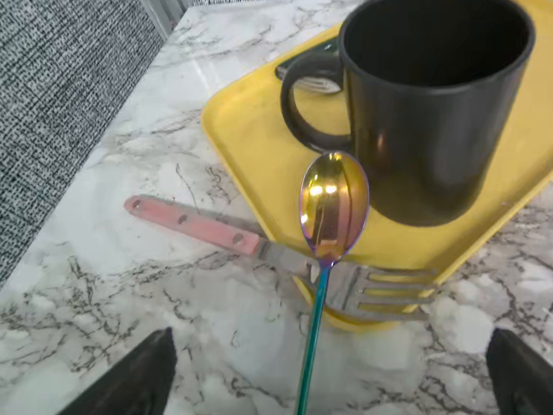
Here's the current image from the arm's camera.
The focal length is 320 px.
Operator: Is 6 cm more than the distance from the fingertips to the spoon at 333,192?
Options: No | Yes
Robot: No
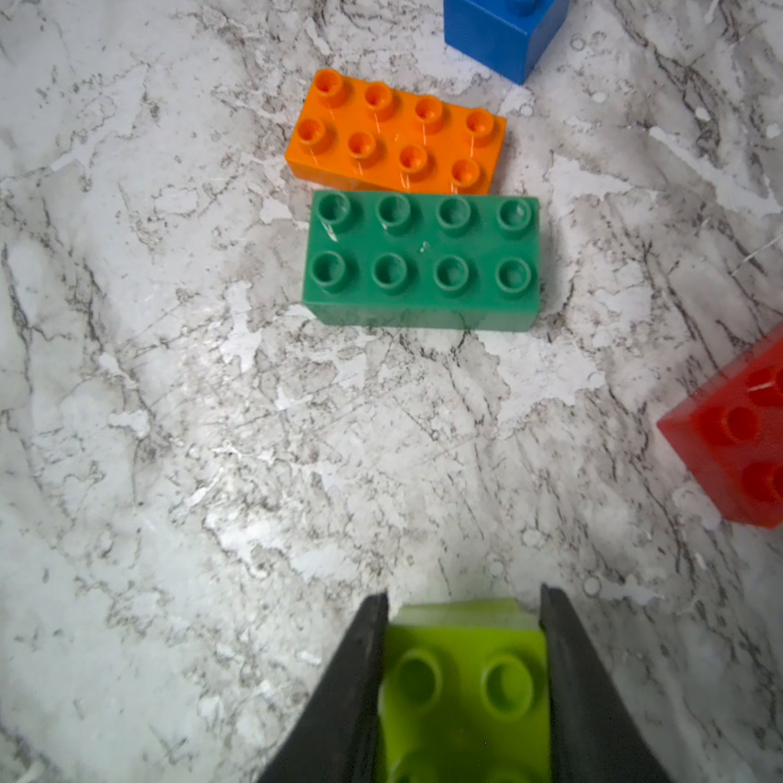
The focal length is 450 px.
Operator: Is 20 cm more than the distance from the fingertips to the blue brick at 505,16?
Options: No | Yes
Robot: Yes
